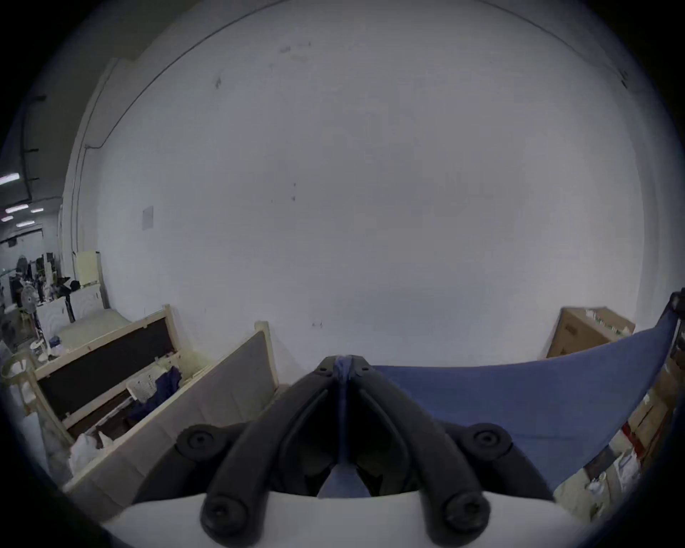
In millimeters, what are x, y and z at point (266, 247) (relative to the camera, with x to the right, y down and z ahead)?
(-337, -123, 848)

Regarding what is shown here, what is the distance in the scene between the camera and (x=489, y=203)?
61.5 centimetres

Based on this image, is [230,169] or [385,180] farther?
[230,169]

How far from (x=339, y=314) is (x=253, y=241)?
0.502m

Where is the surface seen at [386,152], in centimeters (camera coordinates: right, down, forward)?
(16.2, -45.6, 65.8)

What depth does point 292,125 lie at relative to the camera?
695mm

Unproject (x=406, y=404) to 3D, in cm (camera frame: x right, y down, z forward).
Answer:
(2.4, 4.9, 6.4)

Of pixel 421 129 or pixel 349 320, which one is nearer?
pixel 421 129

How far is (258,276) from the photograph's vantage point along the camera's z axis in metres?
0.890

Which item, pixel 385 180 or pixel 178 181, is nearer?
pixel 385 180

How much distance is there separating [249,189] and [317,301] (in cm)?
59.0

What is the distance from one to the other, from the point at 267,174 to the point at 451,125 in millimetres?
778

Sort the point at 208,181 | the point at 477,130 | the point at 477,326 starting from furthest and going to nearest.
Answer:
the point at 208,181, the point at 477,326, the point at 477,130

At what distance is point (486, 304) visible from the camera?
2.321 ft

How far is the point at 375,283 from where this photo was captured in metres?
0.788

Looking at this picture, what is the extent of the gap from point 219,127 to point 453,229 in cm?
122.6

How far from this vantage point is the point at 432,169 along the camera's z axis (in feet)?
2.091

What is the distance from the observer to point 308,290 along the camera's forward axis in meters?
0.853

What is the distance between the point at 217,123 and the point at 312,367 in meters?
1.392

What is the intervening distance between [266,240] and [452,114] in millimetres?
940

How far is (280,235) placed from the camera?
2.701ft

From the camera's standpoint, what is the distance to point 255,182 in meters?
0.789

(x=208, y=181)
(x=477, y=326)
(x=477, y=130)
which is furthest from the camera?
(x=208, y=181)
